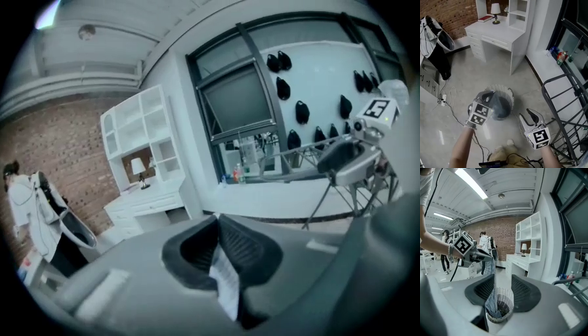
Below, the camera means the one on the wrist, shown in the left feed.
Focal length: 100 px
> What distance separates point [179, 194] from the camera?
79.2 cm
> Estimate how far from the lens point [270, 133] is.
106.2 cm
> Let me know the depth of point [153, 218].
108.3 cm
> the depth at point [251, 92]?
102.9 cm
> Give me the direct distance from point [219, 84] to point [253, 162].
120.6 cm
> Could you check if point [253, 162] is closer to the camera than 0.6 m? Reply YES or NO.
NO
